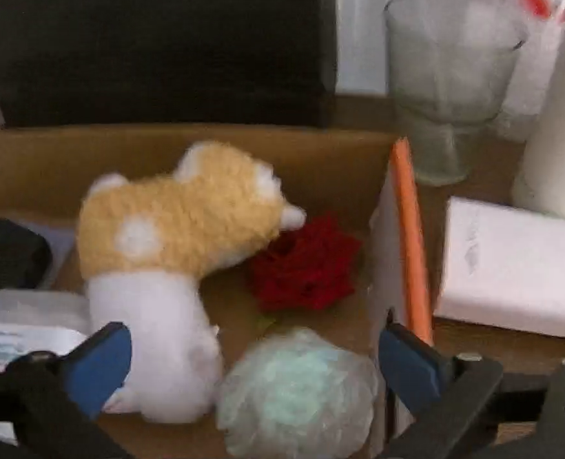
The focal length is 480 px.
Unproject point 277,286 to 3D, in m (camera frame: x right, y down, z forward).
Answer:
(-0.002, 0.028, 0.238)

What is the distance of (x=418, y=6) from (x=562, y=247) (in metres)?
0.17

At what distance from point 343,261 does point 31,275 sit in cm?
17.4

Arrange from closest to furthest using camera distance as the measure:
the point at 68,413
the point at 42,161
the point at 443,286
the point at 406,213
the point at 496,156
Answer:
the point at 68,413, the point at 406,213, the point at 443,286, the point at 42,161, the point at 496,156

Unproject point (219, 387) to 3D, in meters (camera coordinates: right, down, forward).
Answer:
(-0.025, 0.065, 0.189)

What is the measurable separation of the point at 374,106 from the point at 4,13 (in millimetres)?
289

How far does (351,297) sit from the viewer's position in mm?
253

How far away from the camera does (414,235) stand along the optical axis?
194mm

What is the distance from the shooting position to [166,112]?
1.009ft

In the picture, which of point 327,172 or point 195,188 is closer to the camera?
point 195,188

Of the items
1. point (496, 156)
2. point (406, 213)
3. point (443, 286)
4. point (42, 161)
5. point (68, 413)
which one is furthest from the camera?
point (496, 156)

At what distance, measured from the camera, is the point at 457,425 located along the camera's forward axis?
0.07 metres

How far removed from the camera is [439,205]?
295 millimetres

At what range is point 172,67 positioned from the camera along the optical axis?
0.916ft

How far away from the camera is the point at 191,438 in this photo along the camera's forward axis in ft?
0.68

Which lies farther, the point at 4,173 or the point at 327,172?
the point at 4,173

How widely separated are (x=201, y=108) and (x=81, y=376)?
0.750 ft

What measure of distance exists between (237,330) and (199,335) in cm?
5.3

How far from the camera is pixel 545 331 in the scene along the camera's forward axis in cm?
22.7

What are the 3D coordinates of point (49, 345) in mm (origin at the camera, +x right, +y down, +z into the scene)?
(-104, 53, 193)

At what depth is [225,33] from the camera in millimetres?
255

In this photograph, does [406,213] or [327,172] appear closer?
[406,213]

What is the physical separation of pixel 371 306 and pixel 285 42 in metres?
0.15
